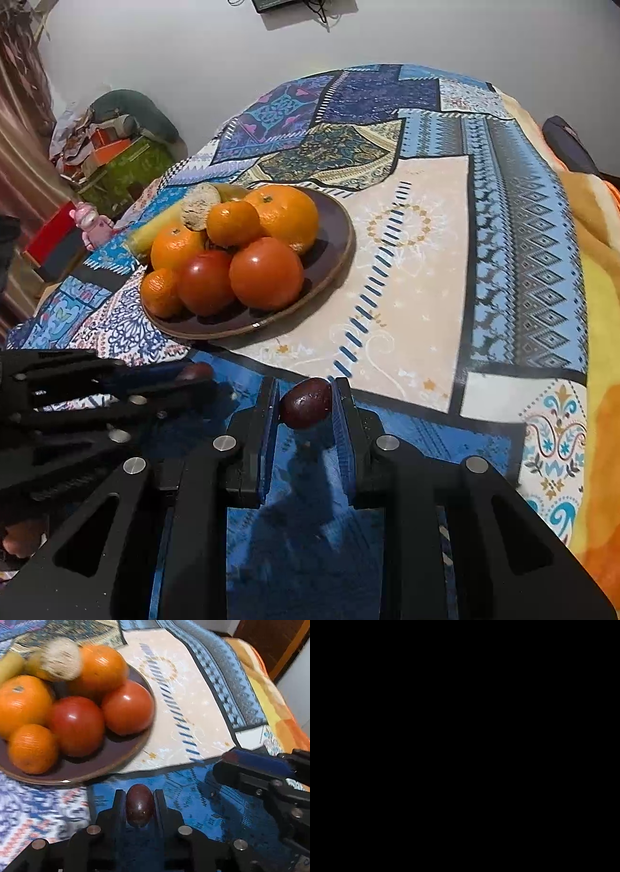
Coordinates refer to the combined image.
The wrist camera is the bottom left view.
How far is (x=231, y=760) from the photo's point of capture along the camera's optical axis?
4.97 inches

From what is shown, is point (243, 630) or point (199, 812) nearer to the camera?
point (199, 812)

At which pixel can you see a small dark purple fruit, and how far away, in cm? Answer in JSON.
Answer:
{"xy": [139, 809], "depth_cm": 10.9}

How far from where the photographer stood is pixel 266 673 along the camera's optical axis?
283 millimetres

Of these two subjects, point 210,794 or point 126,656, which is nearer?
point 210,794

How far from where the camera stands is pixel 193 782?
162mm

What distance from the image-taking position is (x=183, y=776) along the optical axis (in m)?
0.163

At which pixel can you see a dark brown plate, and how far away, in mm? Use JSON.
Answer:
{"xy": [116, 762], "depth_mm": 138}

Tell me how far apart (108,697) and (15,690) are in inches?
3.18

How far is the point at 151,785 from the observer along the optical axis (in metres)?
0.152

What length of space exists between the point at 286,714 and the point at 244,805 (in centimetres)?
21.7

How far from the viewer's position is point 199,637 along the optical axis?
285 millimetres

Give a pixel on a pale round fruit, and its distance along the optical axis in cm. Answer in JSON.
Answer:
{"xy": [64, 660], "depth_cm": 11.1}

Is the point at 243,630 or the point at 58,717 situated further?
the point at 243,630

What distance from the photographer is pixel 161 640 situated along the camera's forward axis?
0.282 metres

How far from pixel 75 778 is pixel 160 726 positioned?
10.3cm

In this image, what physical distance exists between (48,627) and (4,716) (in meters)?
0.302

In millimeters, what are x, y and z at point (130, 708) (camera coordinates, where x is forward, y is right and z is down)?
(139, -19, -29)

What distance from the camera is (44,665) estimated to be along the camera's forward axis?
103 mm

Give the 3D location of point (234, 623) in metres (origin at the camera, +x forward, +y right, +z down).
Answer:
(1.675, 0.989, -1.468)
